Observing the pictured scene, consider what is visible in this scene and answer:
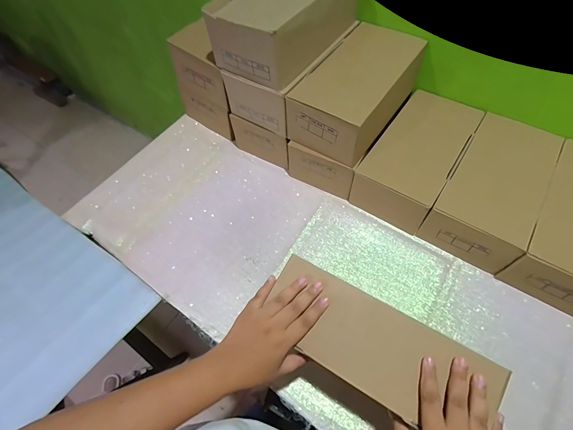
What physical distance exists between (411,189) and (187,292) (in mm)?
426

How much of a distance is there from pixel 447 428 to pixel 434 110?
546mm

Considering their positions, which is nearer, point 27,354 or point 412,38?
point 27,354

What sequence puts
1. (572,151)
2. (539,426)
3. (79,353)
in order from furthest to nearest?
1. (572,151)
2. (79,353)
3. (539,426)

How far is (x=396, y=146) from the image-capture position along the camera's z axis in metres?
0.577

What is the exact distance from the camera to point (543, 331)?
0.482 meters

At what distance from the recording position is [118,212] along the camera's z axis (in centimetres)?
64.5

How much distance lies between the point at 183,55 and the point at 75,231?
0.414 meters

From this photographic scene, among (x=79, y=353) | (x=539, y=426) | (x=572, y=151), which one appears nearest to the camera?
(x=539, y=426)

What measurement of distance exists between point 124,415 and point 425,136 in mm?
612

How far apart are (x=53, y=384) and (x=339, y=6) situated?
2.544 ft

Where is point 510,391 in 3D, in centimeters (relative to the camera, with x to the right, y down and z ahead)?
(32.4, 25.6, 44.9)

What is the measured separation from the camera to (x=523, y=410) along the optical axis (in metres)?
0.435

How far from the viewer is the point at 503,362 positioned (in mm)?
468

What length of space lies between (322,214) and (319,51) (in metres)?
0.298

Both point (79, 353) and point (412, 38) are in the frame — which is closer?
point (79, 353)

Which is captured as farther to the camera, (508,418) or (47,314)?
(47,314)

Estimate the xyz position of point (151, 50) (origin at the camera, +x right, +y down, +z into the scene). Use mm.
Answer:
(-580, -705, 1330)

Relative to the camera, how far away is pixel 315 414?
17.55 inches

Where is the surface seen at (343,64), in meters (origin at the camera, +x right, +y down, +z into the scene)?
(0.102, -0.271, 0.559)

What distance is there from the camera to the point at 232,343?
0.351 meters

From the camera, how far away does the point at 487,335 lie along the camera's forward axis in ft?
1.598

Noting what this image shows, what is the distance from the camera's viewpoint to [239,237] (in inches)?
24.13
